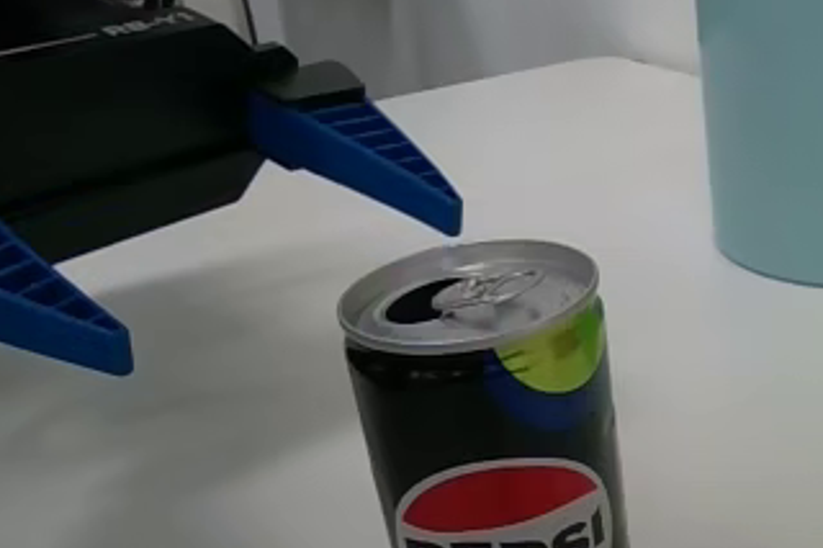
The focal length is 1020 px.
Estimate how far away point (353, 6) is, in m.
1.910
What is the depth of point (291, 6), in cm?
244.5
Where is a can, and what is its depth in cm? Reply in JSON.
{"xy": [487, 410], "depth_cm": 18.3}
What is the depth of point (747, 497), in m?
0.300
